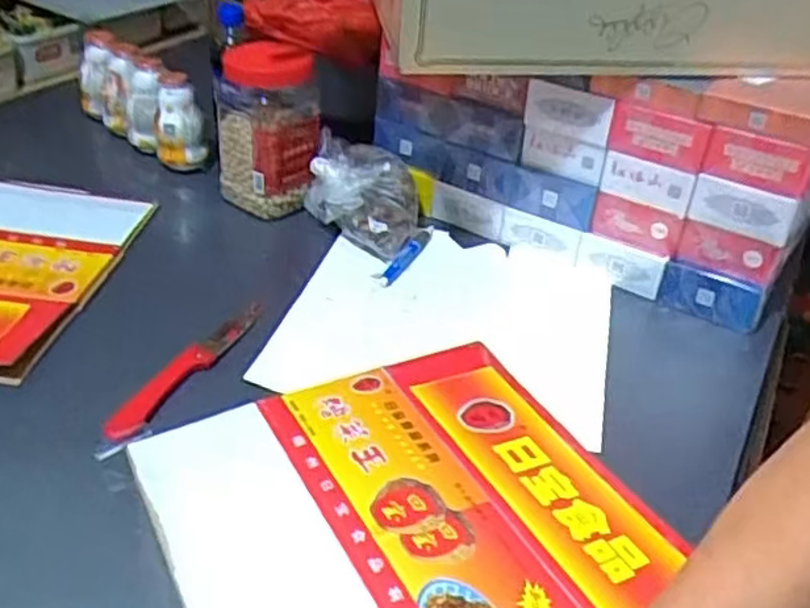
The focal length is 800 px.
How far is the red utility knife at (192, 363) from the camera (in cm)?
67.3
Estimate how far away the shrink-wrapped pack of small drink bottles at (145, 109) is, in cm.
101.0
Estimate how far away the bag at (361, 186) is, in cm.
88.9
